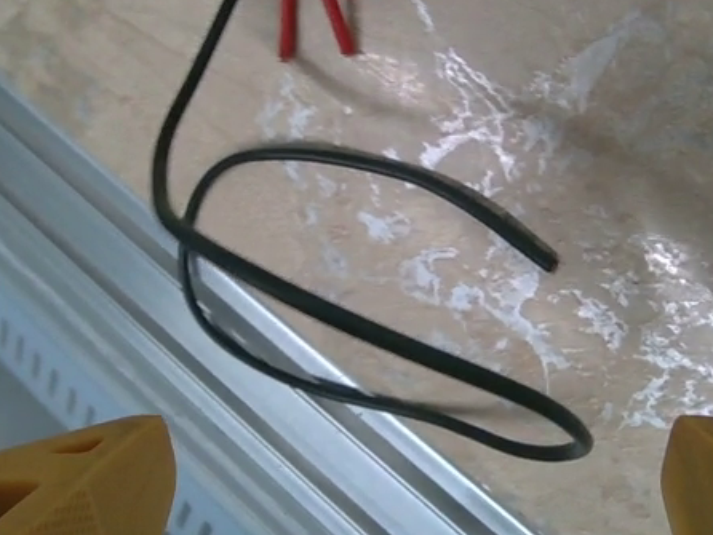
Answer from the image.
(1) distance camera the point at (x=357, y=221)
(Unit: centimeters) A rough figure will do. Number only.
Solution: 15
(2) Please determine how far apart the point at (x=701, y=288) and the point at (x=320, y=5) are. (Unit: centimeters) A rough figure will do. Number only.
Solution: 10
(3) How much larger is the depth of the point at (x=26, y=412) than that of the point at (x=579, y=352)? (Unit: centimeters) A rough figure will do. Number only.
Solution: 17
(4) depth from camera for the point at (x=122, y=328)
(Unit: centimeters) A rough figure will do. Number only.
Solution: 23
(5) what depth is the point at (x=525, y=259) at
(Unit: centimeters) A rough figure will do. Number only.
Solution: 13
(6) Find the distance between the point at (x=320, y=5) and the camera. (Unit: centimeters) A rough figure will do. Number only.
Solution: 14
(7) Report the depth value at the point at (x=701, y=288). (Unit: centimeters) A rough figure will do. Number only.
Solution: 11
